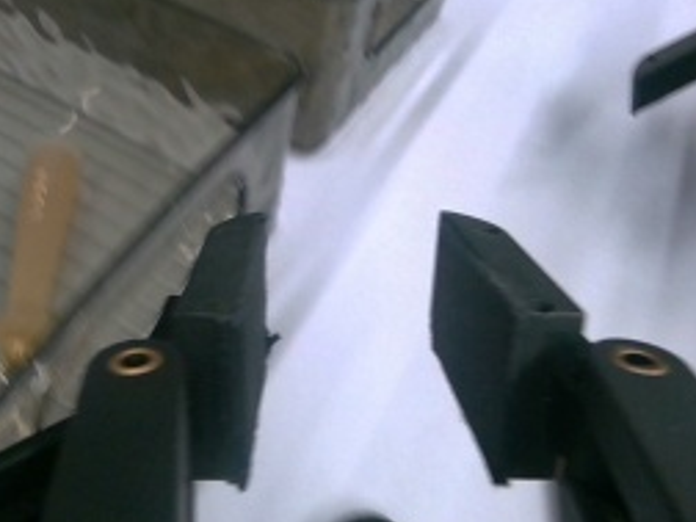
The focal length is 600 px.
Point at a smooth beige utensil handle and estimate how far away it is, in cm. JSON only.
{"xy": [48, 203], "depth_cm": 22.3}
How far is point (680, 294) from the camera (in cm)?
24.4
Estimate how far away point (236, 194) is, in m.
0.176
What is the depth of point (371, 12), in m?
0.222
